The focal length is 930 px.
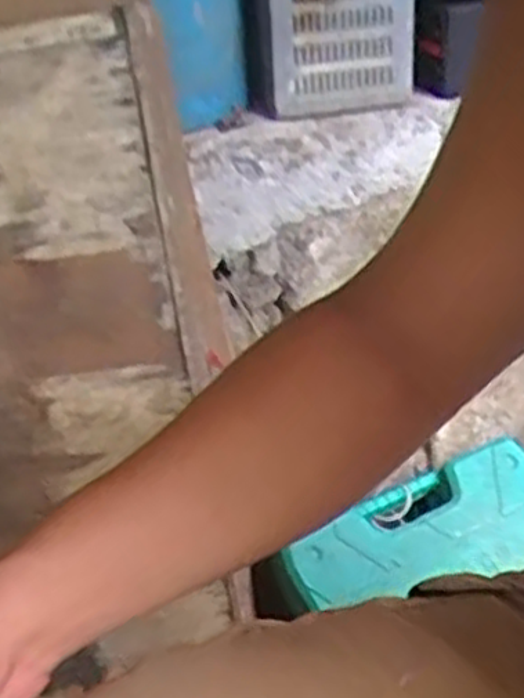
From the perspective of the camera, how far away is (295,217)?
96.6cm

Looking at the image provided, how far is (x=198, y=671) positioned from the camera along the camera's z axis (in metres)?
0.379

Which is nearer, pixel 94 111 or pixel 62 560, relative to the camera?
pixel 62 560

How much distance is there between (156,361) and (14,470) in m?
0.176

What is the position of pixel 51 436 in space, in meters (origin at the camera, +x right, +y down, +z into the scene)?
(-0.193, 0.081, 0.861)

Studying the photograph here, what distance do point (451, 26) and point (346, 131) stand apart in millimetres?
161

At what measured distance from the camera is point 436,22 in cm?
100.0

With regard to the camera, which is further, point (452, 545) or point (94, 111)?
point (452, 545)

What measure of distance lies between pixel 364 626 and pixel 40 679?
143 millimetres

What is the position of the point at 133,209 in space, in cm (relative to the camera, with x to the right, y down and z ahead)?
(-10.6, -11.2, 79.9)

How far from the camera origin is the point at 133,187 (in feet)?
2.652

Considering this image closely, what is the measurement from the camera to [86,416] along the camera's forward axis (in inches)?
33.17

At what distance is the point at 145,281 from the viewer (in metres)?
0.826

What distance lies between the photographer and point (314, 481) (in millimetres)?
417

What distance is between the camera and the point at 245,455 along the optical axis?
1.357 ft

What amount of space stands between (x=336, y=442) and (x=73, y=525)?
121mm

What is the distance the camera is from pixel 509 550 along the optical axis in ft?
3.271

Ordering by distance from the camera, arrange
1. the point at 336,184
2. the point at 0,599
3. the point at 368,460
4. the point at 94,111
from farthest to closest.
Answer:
the point at 336,184 > the point at 94,111 > the point at 368,460 > the point at 0,599

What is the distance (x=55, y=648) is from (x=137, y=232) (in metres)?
0.469

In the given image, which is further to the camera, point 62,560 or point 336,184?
point 336,184

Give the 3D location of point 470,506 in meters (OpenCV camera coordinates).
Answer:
(0.233, 0.175, 1.020)

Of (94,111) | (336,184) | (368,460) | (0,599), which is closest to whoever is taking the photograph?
(0,599)

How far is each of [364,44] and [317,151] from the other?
0.112 meters
